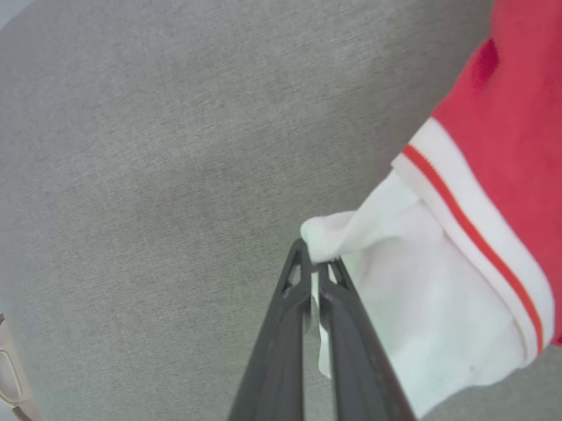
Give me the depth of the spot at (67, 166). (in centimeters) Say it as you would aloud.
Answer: twenty-five centimetres
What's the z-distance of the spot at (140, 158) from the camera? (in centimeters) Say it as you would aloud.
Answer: twenty-two centimetres
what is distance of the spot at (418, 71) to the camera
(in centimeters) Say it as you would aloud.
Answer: sixteen centimetres
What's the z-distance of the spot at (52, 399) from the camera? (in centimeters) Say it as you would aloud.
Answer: twenty-six centimetres
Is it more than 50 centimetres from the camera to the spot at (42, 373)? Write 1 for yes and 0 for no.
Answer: 0
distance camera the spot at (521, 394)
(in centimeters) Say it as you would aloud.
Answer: sixteen centimetres
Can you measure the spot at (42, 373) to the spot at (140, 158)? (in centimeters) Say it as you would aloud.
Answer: twenty-one centimetres
